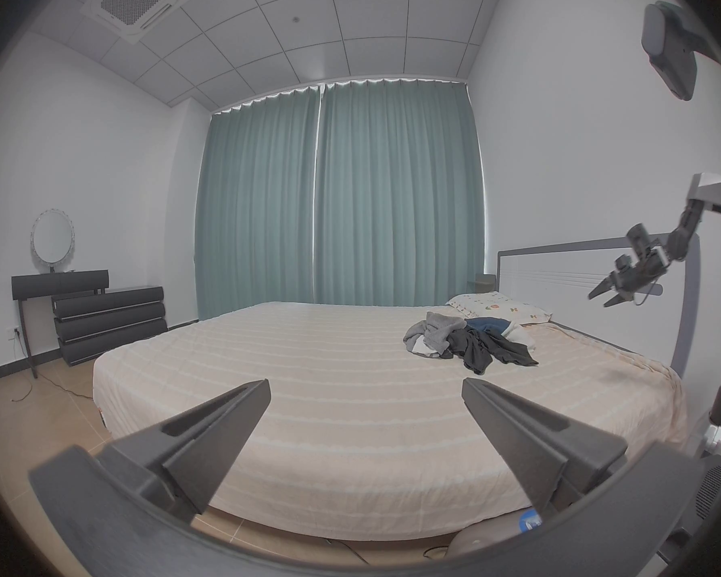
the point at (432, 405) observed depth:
17 inches
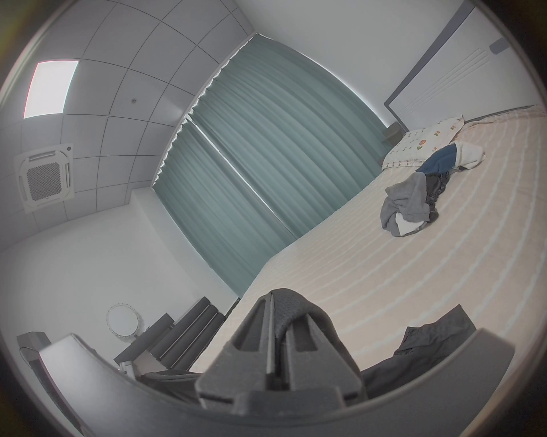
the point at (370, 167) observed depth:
55 inches
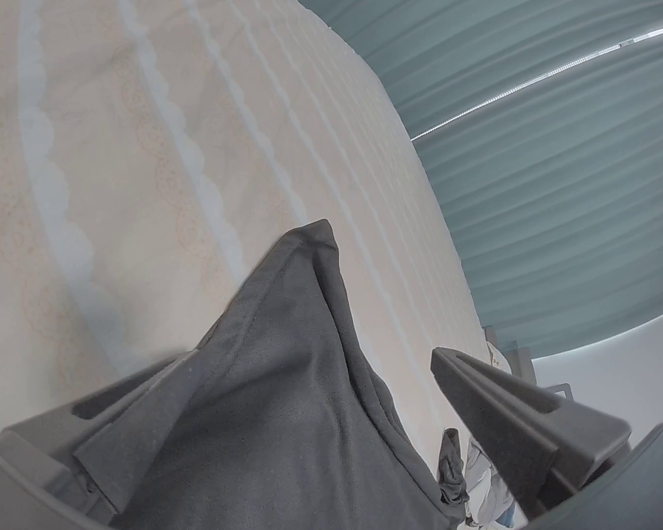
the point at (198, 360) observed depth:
4 inches
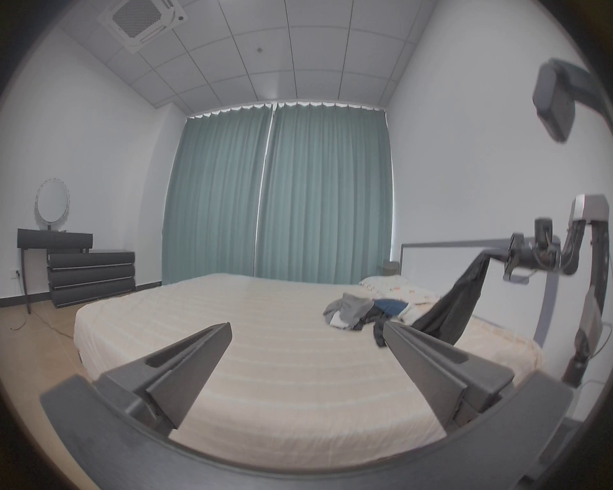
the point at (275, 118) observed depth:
79 inches
